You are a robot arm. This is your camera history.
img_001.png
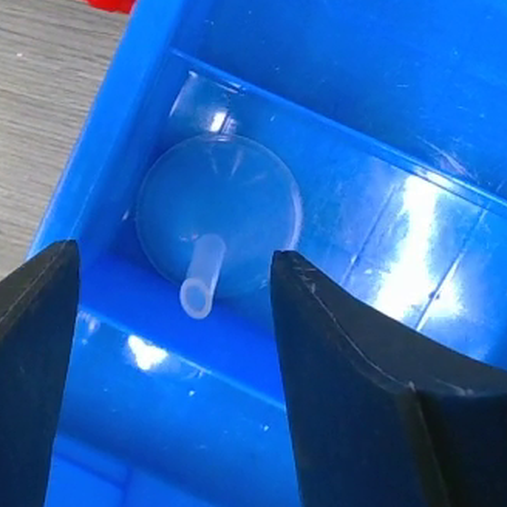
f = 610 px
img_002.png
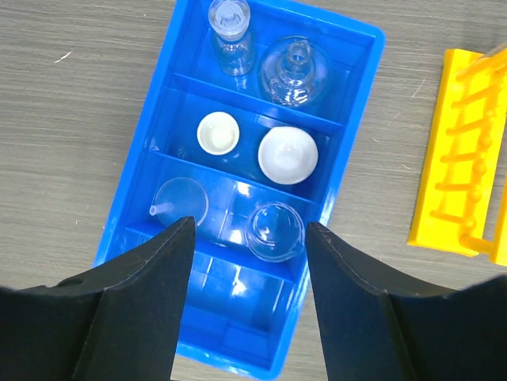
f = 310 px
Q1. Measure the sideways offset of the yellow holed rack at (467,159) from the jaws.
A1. right 21.5 cm

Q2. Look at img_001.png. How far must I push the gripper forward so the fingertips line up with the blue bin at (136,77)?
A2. 3.7 cm

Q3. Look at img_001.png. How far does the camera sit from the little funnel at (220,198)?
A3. 23.4 cm

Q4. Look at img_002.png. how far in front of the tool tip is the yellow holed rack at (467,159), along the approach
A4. 14.0 cm

